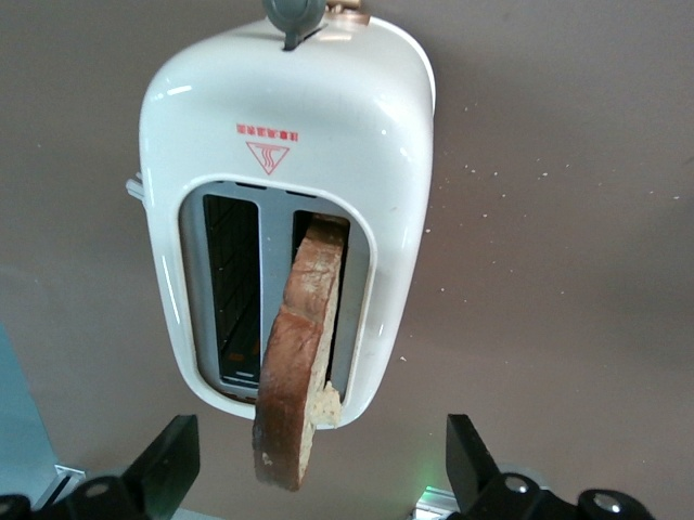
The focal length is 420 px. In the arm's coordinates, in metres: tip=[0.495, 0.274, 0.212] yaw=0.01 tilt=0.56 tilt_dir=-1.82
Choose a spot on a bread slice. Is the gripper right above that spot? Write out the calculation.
Bread slice: pixel (295, 401)
Spot straight below the gripper: (346, 321)
Offset right in the picture: about -0.008 m
Offset up in the picture: about 0.021 m (measured in the arm's xy plane; from this camera angle, the point appears below the landing spot)
Picture right, in the arm's axes = (cos(yaw), sin(yaw)) = (cos(0.01), sin(0.01)) = (1.000, 0.010)
Picture up, in the arm's axes = (-sin(yaw), cos(yaw)) = (-0.010, 1.000)
Move = offset right * picture right + offset up * picture up = -0.008 * (1.000, 0.010) + 0.021 * (-0.010, 1.000) = (-0.008, 0.021) m
Goal = tip + move = (0.495, 0.274) + (-0.008, 0.021) = (0.487, 0.295) m
Distance to move = sqrt((-0.008)^2 + 0.021^2) = 0.022 m
Lined up (within 0.02 m)? 0.022 >= 0.02, so no
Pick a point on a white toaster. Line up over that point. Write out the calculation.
White toaster: pixel (264, 135)
Spot straight below the gripper: (346, 321)
Offset right in the picture: about -0.028 m
Offset up in the picture: about 0.093 m
Picture right, in the arm's axes = (cos(yaw), sin(yaw)) = (cos(0.01), sin(0.01)) = (1.000, 0.010)
Picture up, in the arm's axes = (-sin(yaw), cos(yaw)) = (-0.010, 1.000)
Move = offset right * picture right + offset up * picture up = -0.028 * (1.000, 0.010) + 0.093 * (-0.010, 1.000) = (-0.029, 0.093) m
Goal = tip + move = (0.495, 0.274) + (-0.029, 0.093) = (0.466, 0.367) m
Distance to move = sqrt((-0.029)^2 + 0.093^2) = 0.097 m
Already lined up (within 0.02 m)? 0.097 >= 0.02, so no
